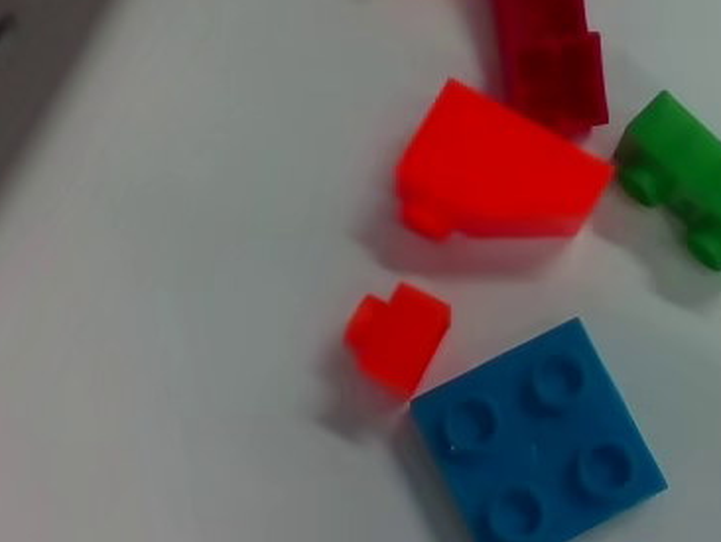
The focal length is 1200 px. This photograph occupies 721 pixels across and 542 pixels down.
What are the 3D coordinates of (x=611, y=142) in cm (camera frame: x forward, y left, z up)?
(20.8, -4.4, 2.3)

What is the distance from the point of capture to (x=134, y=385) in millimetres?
202

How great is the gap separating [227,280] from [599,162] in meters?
0.065

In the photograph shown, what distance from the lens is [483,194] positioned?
0.631 feet

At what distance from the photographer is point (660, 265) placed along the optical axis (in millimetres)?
202

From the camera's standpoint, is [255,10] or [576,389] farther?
[255,10]

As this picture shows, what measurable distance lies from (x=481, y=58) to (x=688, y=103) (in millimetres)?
37

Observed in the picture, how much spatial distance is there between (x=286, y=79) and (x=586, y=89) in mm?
52

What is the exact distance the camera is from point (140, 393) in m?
0.202

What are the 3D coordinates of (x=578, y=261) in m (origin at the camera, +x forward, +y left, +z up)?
(0.203, -0.037, 0.002)

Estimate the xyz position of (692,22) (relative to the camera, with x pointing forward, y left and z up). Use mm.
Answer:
(211, -59, 44)

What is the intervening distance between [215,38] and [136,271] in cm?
4.3

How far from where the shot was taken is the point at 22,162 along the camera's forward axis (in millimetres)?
210

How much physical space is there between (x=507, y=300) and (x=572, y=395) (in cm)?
2.4

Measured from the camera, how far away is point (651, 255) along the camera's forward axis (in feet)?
0.665

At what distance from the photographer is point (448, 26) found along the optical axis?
0.213m

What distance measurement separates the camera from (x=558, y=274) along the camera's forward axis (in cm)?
20.3

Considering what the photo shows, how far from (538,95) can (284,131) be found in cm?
4.4

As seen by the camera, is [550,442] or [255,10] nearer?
[550,442]

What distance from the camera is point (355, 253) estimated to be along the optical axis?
0.673 ft
